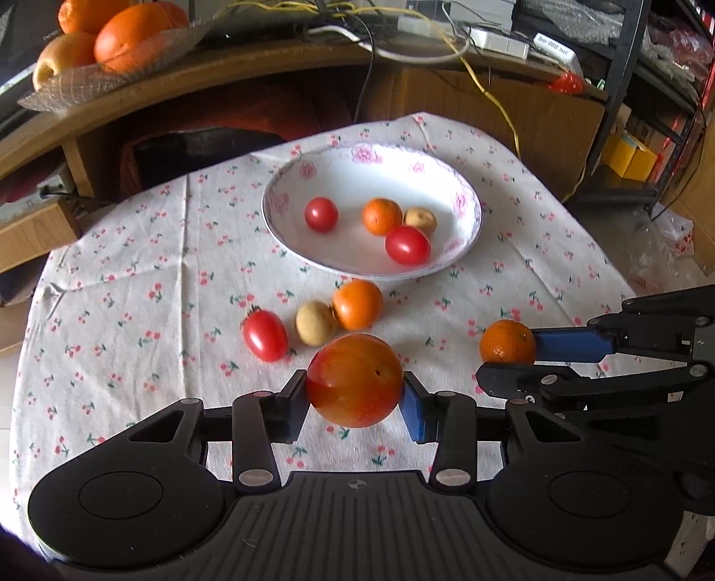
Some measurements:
The distance from the camera to the white bowl at (469, 197) is 0.262 m.
Straight-line distance, the white bowl at (469, 197) to the red-orange plum at (355, 380): 0.210 m.
Relative to the camera, the red-orange plum at (355, 380) sits at a depth of 0.118 m.
Of the spot at (492, 171) and the spot at (103, 271), the one farther from the camera is the spot at (492, 171).
The spot at (111, 464) sits 0.054 m from the camera.
